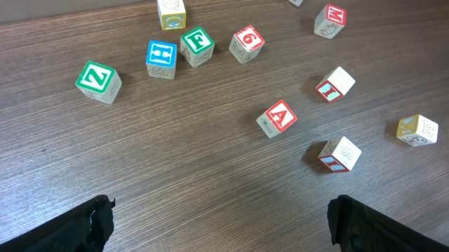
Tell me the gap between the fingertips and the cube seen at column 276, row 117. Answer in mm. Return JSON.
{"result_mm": 175}
